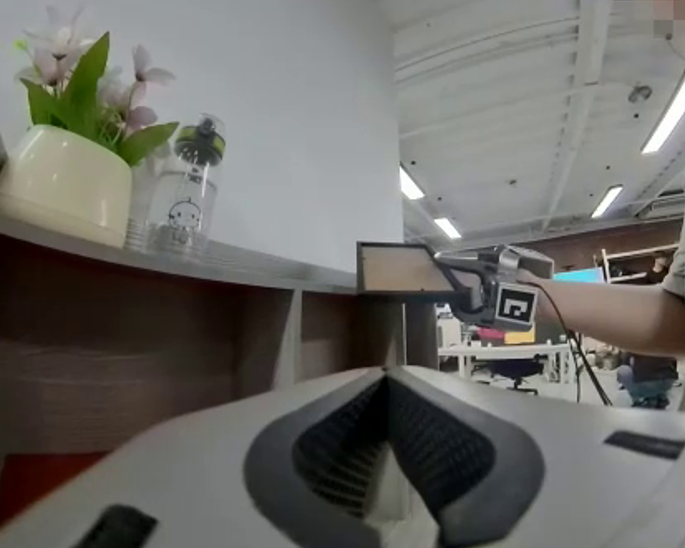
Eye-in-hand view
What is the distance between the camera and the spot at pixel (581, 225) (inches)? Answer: 131.8 inches
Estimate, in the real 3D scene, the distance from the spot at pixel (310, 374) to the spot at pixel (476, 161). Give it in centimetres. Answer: 301.8 centimetres
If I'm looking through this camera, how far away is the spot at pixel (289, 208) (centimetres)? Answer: 46.1 centimetres
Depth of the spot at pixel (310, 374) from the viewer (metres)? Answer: 0.466 metres
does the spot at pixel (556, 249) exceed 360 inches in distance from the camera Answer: nope
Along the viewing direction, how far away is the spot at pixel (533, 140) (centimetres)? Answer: 198.7 centimetres
